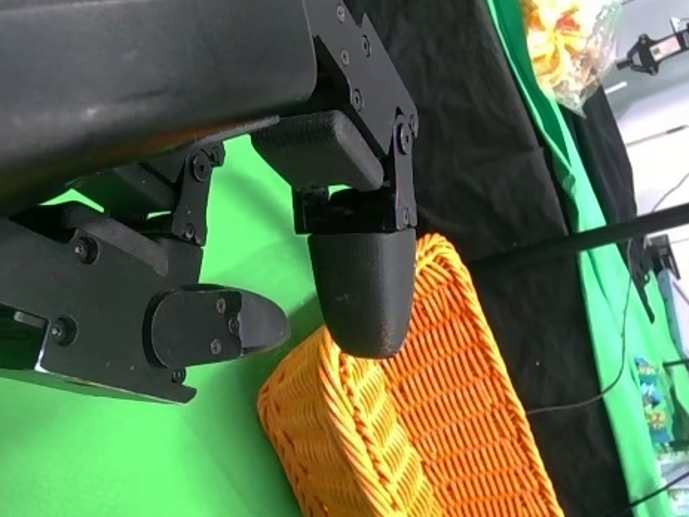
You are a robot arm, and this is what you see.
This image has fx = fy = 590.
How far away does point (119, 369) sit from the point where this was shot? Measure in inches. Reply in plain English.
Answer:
The z-distance from the camera to point (119, 369) is 3.7 inches.
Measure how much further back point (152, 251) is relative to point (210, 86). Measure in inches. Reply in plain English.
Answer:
Point (152, 251) is more remote from the camera than point (210, 86) by 1.4 inches.
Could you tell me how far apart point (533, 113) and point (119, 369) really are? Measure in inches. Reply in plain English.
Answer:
The distance separating point (533, 113) and point (119, 369) is roughly 28.7 inches.
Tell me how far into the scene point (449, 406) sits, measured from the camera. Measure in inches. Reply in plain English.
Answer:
From the lens, point (449, 406) is about 16.9 inches away.
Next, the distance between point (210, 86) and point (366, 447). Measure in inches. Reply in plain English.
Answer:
Taking depth into account, point (210, 86) and point (366, 447) are 8.8 inches apart.
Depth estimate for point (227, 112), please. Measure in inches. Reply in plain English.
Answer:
Relative to the camera, point (227, 112) sits at a depth of 2.9 inches.
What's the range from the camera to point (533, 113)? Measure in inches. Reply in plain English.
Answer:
In camera coordinates, point (533, 113) has a depth of 29.1 inches.
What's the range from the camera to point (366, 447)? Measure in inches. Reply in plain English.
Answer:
The camera sees point (366, 447) at a depth of 10.4 inches.
